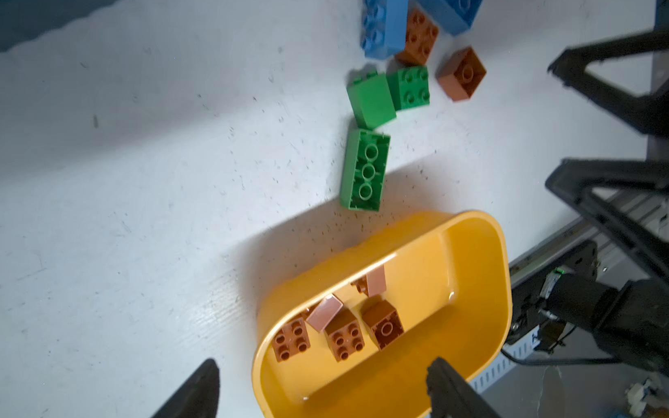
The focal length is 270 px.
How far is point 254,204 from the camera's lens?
0.23 metres

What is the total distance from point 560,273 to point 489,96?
0.26 metres

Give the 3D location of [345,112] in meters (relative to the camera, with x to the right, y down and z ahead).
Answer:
(0.009, -0.080, 0.247)

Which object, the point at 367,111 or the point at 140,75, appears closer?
the point at 140,75

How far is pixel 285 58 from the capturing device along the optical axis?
0.22m

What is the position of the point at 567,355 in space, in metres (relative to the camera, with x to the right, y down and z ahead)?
(0.380, 0.225, 0.463)

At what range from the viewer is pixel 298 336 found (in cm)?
23.5

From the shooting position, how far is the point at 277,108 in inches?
8.78

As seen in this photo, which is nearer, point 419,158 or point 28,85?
point 28,85

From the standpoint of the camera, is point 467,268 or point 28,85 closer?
point 28,85

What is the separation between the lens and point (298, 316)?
0.23 meters

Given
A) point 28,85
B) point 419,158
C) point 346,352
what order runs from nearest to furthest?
point 28,85, point 346,352, point 419,158

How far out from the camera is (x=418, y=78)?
0.25 m

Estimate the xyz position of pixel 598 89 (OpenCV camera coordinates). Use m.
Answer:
(0.162, -0.068, 0.178)

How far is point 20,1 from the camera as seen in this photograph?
0.12 m

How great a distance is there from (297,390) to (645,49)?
1.126 feet

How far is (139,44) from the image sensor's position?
0.592 feet

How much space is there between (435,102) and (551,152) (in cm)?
20.0

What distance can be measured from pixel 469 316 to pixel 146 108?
0.36m

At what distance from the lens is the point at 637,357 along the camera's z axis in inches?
11.65

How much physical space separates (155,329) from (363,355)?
20.4 centimetres

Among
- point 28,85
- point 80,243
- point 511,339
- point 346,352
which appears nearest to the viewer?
point 28,85

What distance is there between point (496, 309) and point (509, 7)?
295mm
